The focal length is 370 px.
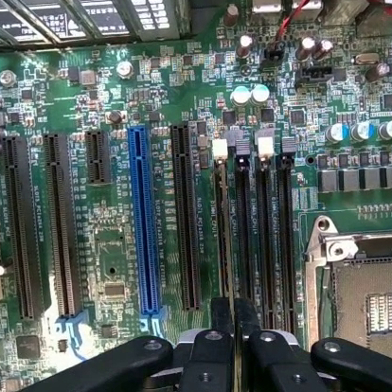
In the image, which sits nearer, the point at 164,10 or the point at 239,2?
the point at 164,10

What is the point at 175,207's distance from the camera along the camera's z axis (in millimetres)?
186

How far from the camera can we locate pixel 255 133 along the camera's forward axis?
7.20 inches

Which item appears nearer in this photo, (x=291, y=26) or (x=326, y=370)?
(x=326, y=370)

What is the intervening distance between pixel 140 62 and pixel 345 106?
104 mm

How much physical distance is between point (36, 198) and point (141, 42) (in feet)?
0.31

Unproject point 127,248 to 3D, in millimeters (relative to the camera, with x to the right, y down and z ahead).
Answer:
(-35, 27, 190)

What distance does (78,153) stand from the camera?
0.621ft

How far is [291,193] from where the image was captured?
0.19 metres

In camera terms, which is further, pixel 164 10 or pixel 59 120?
pixel 59 120

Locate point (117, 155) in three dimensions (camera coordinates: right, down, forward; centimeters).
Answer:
(-3.9, -2.0, 18.8)

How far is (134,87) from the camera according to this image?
187 mm

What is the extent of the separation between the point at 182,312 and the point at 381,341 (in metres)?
0.10

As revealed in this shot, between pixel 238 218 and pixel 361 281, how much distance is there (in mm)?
70

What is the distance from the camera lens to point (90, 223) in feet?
0.62

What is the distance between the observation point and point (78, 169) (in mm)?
190

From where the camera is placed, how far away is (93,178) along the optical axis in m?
0.18
